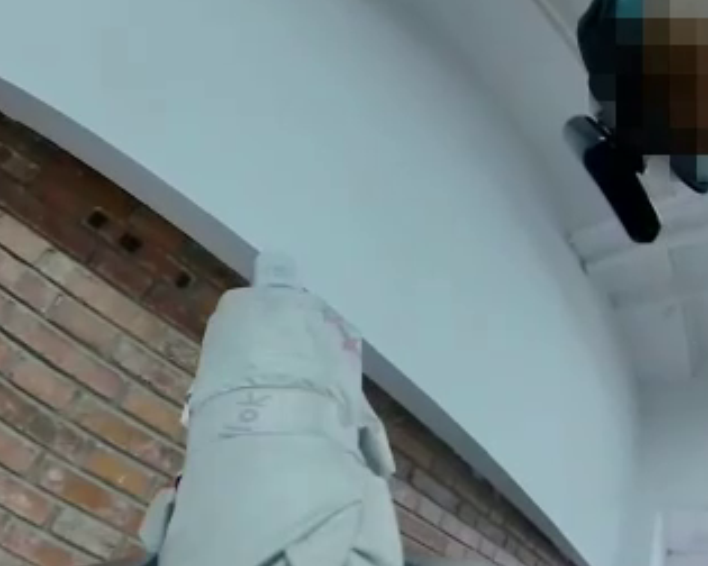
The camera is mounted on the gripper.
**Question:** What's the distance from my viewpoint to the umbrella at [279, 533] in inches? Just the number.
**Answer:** 2.5

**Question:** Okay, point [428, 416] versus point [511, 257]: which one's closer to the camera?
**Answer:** point [428, 416]

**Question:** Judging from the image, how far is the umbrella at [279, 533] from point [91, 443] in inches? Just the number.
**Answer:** 21.1

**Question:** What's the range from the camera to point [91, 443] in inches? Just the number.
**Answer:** 15.1

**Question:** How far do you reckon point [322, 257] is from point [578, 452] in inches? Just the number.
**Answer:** 54.2

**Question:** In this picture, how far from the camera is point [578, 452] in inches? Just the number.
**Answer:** 48.6

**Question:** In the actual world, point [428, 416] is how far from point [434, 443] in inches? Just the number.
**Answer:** 6.7

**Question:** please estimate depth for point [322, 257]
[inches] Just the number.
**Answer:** 25.0

